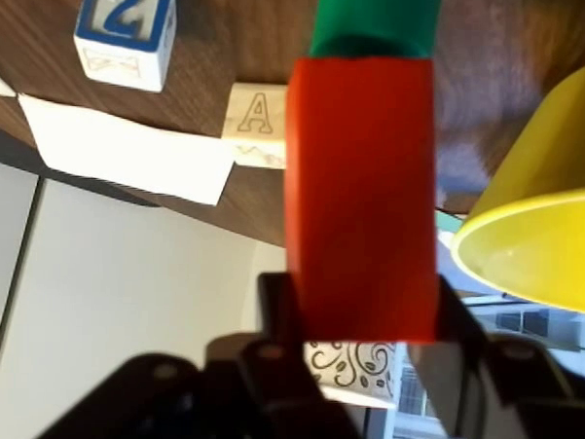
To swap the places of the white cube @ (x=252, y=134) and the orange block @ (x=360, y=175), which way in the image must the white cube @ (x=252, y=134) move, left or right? Right.
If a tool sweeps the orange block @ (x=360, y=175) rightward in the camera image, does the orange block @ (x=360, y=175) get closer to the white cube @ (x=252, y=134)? No.
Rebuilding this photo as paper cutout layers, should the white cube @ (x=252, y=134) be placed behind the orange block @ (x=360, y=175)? Yes.
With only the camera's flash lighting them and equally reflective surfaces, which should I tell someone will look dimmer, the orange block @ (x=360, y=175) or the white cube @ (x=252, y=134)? The white cube.
